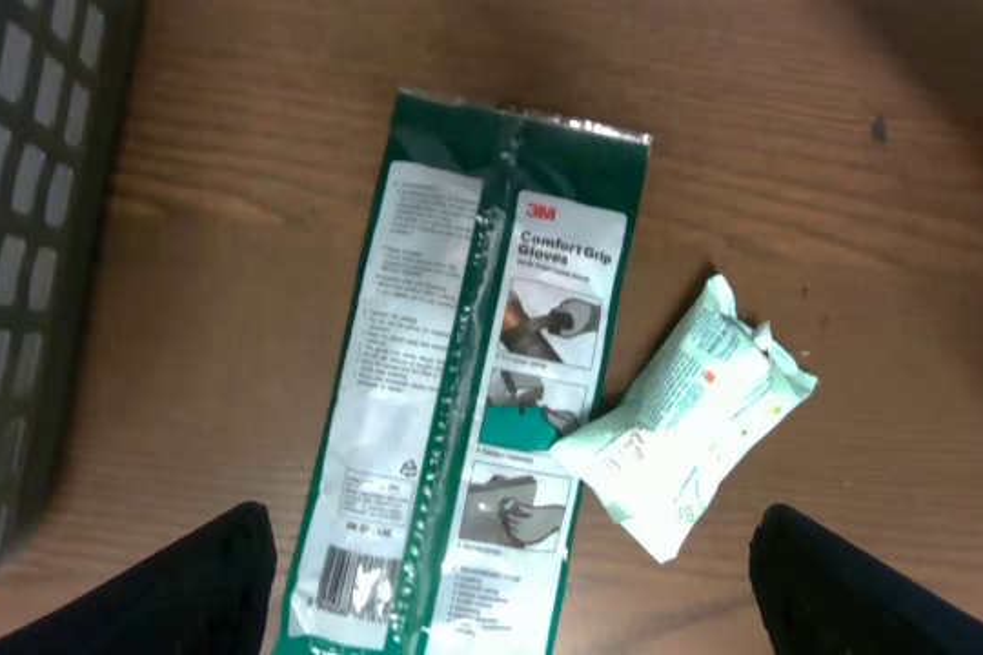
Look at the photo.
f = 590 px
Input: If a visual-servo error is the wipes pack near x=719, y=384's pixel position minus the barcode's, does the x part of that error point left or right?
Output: right
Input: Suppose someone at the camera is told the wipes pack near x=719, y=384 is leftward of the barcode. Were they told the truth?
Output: no
